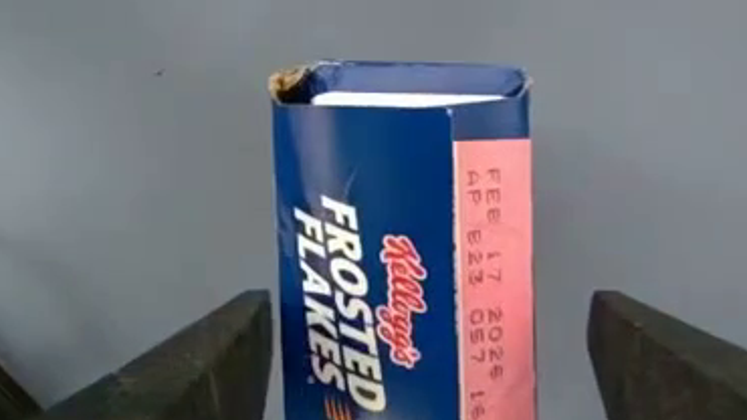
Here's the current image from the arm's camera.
> From the gripper's fingertips, is the box near 400,136 farther than 2 centimeters away in a straight line?
yes
> Tell me which way the pink strip near 495,164 should move sideways to be centred in the frame.
left
